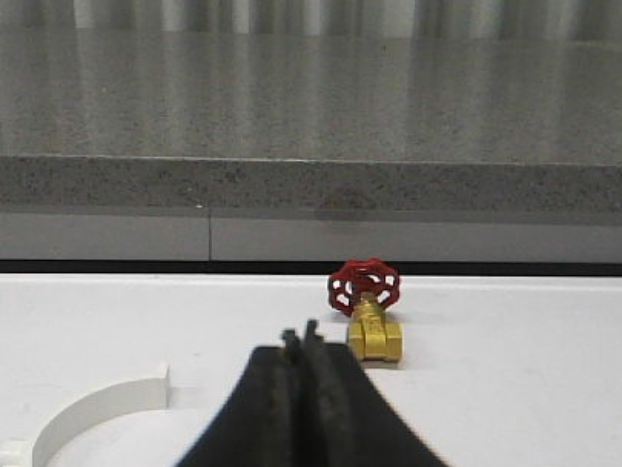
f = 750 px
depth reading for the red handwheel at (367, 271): 51.5 cm
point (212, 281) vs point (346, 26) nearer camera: point (212, 281)
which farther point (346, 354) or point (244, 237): point (244, 237)
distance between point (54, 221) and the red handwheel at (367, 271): 24.6 cm
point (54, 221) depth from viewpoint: 57.6 cm
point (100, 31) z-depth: 110.9 cm
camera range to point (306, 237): 59.5 cm
